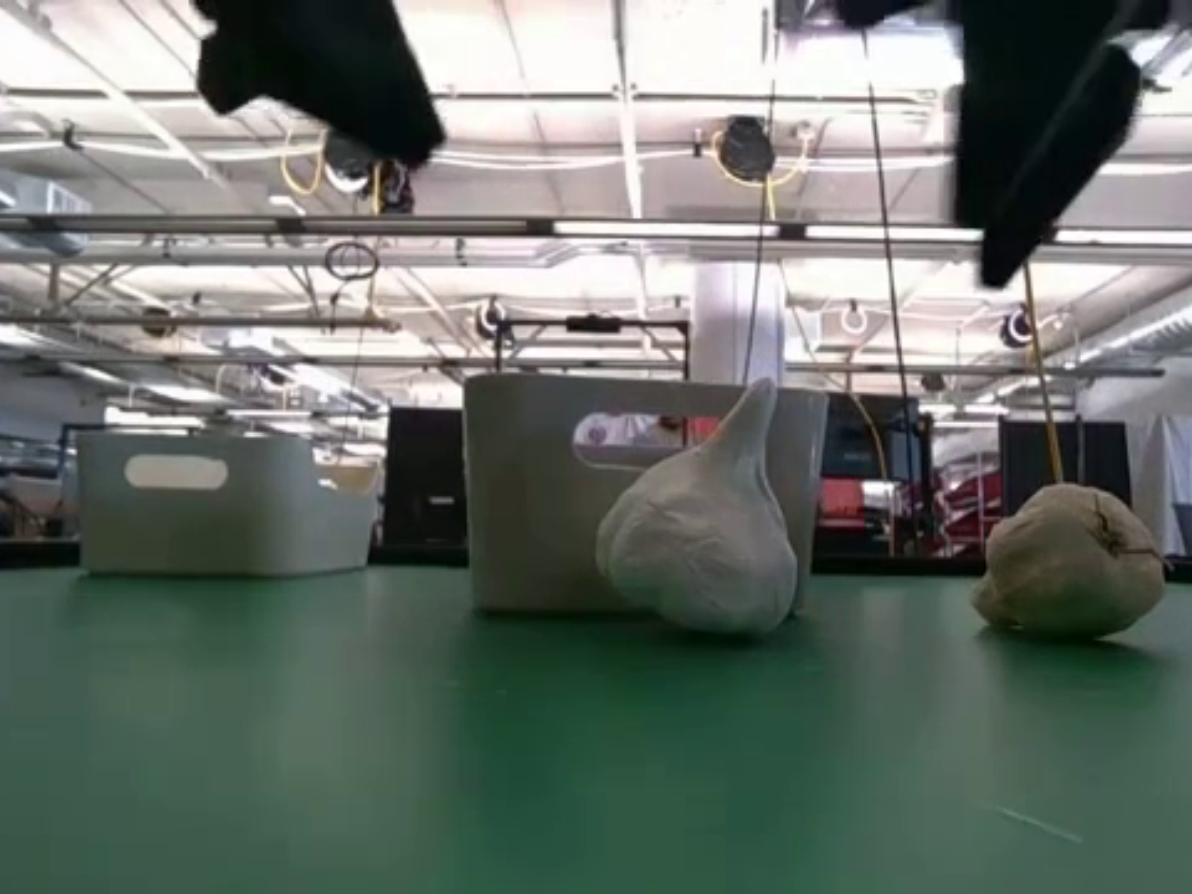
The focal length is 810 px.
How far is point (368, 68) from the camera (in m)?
0.30
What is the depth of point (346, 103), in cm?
33.5
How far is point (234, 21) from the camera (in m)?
0.32
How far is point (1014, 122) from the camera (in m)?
0.22
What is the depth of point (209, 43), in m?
0.35
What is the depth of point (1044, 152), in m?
0.22
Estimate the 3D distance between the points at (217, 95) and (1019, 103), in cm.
33.3
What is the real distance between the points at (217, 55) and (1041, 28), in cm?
32.8
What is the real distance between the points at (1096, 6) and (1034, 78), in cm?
2.0
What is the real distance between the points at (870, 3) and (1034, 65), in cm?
10.7
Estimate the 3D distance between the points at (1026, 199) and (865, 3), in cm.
9.3
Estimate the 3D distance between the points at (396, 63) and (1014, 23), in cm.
21.8
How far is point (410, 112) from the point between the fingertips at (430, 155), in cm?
2.4
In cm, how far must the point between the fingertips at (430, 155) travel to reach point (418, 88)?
2.8
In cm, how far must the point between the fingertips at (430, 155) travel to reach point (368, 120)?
3.0
